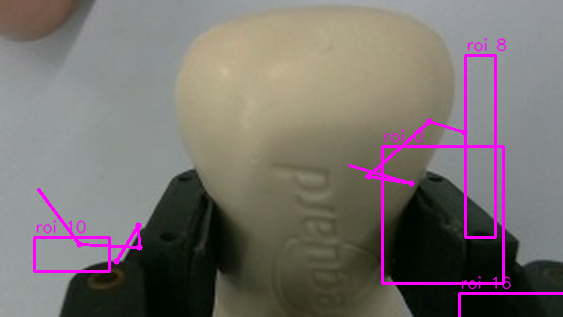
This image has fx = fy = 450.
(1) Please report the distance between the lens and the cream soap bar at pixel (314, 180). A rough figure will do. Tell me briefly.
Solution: About 78mm.
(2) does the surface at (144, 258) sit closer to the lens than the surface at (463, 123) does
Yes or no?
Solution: yes
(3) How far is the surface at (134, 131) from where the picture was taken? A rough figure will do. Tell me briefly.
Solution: 161mm, roughly.
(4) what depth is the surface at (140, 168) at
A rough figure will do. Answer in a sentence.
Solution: It's 162mm away.
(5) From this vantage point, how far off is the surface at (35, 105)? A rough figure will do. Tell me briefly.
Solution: 162mm, roughly.
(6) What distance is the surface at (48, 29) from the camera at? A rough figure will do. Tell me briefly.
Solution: Maybe 156mm.
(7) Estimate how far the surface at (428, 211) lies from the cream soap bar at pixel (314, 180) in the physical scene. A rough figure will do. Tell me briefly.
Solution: 23mm
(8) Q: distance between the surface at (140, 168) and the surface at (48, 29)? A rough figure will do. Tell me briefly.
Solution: Best guess: 59mm.
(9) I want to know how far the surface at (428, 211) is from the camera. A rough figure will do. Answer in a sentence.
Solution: I'd estimate 83mm.
